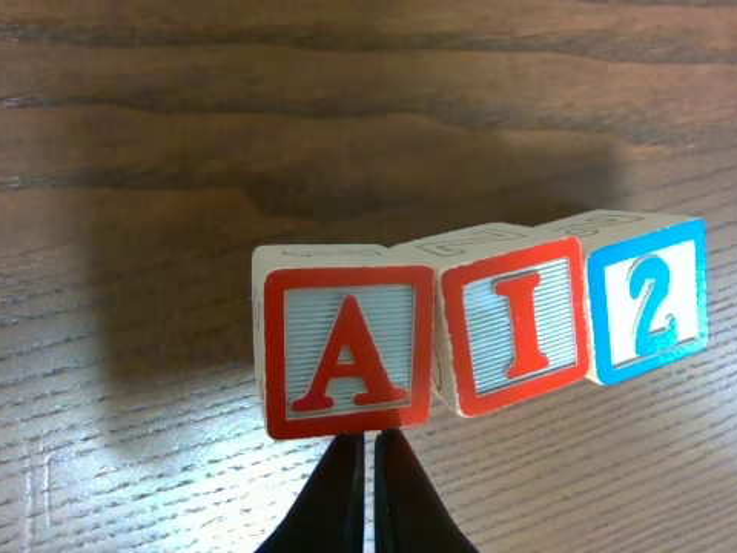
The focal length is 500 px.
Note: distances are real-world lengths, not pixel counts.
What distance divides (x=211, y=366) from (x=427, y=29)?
0.288ft

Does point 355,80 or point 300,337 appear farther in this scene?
point 355,80

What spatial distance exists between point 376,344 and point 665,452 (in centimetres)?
12.0

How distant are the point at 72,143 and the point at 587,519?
0.547 feet

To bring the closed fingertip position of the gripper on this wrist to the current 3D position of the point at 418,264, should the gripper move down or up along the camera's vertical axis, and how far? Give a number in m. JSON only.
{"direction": "up", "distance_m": 0.036}

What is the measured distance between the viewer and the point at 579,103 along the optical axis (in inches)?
4.86

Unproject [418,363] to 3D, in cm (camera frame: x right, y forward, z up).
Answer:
(0.9, 9.0, -1.6)

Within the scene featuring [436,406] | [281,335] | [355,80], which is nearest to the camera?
[281,335]

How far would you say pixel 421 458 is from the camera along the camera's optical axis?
12.9cm

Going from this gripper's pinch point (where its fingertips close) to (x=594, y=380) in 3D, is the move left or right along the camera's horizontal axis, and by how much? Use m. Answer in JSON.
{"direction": "right", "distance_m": 0.048}

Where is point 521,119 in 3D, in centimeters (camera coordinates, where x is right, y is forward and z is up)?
(3.7, 12.0, 3.8)

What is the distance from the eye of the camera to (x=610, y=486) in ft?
0.491

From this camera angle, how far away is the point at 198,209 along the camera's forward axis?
102 mm

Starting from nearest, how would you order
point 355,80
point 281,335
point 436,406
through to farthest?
point 281,335
point 355,80
point 436,406

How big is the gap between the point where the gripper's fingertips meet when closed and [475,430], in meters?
0.048

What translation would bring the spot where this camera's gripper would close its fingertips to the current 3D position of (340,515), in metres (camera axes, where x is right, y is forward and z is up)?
(-0.002, -0.033, 0.004)

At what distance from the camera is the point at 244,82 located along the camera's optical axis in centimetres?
10.0

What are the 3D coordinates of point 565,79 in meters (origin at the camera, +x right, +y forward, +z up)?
(0.048, 0.121, 0.048)

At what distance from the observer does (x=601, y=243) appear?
3.85 inches

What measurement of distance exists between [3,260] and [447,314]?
0.085 metres

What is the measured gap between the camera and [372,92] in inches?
4.26

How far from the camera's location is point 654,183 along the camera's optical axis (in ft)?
0.440

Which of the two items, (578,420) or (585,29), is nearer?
(585,29)

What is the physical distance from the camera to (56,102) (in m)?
0.092

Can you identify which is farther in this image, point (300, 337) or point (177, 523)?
point (177, 523)

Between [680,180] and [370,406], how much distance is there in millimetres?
110

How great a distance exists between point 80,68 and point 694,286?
0.427 ft
